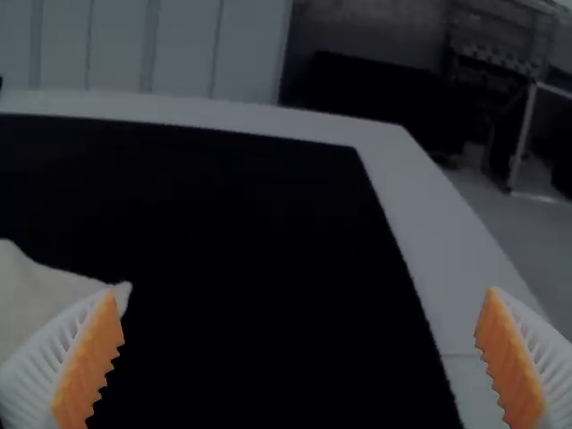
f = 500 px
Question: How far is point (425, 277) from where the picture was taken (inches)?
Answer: Its depth is about 22.1 in.

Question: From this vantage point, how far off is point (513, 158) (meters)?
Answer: Around 3.040 m.

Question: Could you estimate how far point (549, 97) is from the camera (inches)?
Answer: Close to 118.1 in.

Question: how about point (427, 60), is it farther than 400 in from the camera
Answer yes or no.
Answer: No

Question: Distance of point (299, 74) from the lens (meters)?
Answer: Roughly 3.898 m from the viewpoint.

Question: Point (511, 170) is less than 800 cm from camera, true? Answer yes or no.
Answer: Yes

